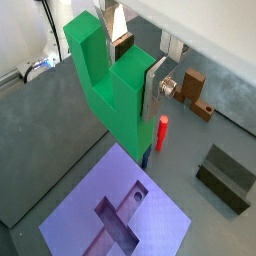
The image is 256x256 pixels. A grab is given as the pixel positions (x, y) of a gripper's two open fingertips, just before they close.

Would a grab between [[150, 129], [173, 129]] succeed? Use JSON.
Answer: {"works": true}

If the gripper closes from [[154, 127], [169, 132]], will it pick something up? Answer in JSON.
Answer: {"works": true}

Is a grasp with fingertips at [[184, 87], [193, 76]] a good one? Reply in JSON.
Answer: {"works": true}

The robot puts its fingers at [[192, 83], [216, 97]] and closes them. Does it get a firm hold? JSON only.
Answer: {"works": false, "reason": "finger_hits_object"}

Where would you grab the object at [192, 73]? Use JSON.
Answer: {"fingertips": [[182, 76], [205, 91]]}

